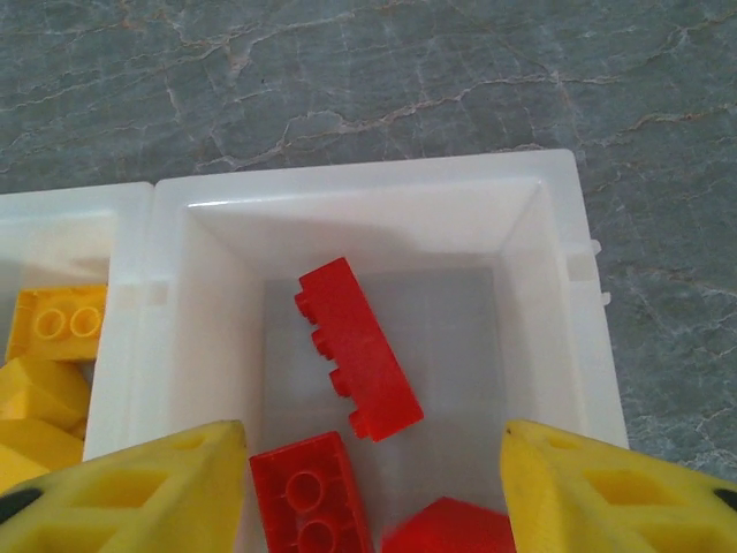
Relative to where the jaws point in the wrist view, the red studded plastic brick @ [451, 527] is 5.7 centimeters down.
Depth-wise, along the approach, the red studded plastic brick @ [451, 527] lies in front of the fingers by 2.0 centimeters.
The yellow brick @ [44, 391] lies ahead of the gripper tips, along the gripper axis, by 6.1 centimeters.
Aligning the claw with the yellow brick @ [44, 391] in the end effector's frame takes 12.3 centimeters left and 4.0 centimeters down.
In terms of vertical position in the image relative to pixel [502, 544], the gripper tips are further up.
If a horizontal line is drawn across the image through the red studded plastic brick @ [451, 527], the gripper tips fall above it.
